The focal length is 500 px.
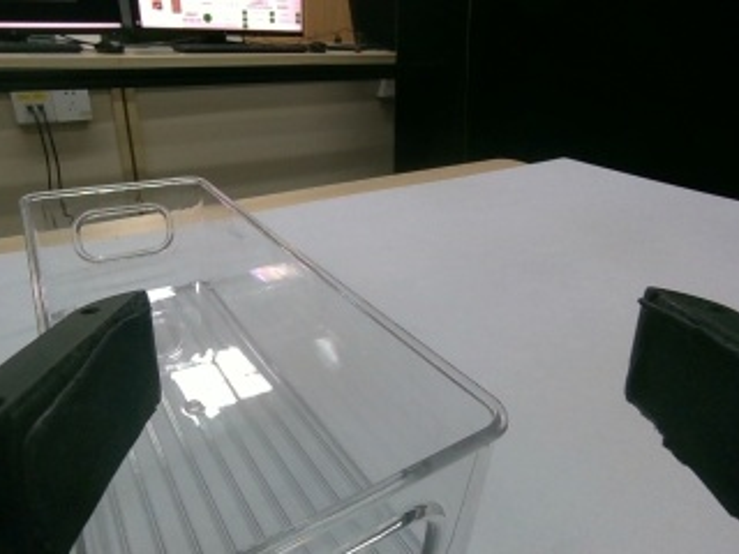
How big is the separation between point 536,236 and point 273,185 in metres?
1.499

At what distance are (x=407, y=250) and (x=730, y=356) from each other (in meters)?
0.338

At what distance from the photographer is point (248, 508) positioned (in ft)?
0.609

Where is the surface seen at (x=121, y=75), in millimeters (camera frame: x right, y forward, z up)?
(-514, 1004, 418)

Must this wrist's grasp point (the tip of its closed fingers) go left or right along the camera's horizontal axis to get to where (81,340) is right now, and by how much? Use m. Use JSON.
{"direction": "left", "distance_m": 0.045}

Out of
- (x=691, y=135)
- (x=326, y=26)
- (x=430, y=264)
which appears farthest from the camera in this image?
(x=326, y=26)

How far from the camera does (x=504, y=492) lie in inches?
7.76

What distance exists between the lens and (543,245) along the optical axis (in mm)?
430

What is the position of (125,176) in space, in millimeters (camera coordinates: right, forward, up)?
(-727, 1452, 300)

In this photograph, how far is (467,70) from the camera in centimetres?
155.8

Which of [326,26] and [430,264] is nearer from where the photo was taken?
[430,264]

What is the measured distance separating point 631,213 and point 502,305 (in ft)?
0.879

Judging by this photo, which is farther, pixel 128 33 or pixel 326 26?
pixel 326 26

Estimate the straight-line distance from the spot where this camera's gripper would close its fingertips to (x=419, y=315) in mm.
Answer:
206

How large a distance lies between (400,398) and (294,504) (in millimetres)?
65

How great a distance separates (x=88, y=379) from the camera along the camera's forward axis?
0.068 metres

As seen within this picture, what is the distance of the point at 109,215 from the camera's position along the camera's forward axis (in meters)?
0.298

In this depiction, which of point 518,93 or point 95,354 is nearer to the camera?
point 95,354

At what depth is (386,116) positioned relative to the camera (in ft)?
6.749

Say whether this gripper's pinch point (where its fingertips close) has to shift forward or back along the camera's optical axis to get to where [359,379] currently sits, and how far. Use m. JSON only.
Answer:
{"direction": "forward", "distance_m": 0.074}

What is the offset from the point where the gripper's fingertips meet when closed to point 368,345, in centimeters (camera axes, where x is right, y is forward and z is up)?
(-0.4, 6.1, -1.6)

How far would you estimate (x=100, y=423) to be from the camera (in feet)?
0.233

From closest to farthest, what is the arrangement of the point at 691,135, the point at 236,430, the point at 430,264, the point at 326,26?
the point at 236,430 → the point at 430,264 → the point at 691,135 → the point at 326,26

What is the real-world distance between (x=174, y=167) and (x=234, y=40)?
0.603m

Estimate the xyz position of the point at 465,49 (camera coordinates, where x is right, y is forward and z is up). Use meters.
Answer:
(0.291, 1.543, 0.695)

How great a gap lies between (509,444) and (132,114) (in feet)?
4.966

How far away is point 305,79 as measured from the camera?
1.279 meters
